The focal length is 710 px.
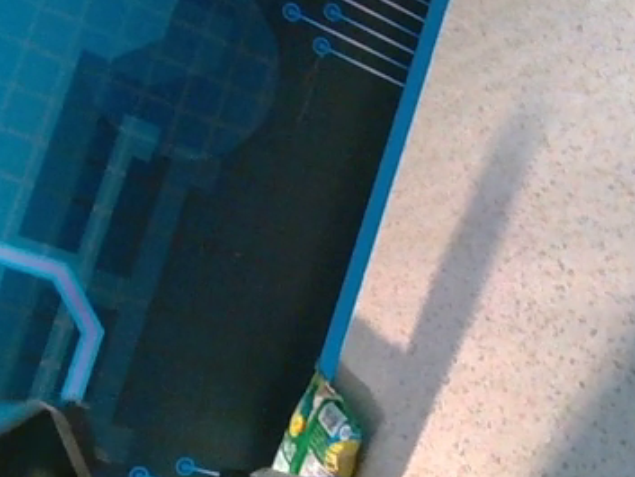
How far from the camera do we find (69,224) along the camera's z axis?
0.627 metres

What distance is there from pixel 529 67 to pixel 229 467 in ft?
1.448

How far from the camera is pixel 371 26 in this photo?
73.6 centimetres

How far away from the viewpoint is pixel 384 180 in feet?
2.333

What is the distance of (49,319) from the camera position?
617 mm

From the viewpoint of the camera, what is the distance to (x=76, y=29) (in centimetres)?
63.9

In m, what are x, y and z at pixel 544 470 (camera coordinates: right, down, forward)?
(0.114, 0.117, 0.346)

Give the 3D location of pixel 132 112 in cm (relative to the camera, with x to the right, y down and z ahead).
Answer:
(-16.8, -11.4, 65.0)

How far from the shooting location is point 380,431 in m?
0.511

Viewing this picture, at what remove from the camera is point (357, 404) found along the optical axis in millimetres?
565

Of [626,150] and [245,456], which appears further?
[245,456]

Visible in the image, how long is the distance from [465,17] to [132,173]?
33.0cm

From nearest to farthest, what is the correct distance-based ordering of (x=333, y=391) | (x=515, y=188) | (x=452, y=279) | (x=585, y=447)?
(x=585, y=447)
(x=515, y=188)
(x=452, y=279)
(x=333, y=391)

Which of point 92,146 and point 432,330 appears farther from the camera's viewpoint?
point 92,146

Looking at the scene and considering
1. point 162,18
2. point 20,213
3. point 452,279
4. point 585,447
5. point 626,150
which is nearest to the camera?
point 585,447

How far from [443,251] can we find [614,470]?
0.786 feet

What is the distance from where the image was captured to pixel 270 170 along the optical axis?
692mm

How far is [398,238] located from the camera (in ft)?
1.985

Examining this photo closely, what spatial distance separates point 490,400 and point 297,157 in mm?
363

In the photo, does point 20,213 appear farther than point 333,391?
Yes

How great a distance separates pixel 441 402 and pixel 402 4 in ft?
1.499

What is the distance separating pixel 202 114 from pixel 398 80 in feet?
0.688

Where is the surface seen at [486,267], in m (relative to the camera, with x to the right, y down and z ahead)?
(0.111, 0.019, 0.464)
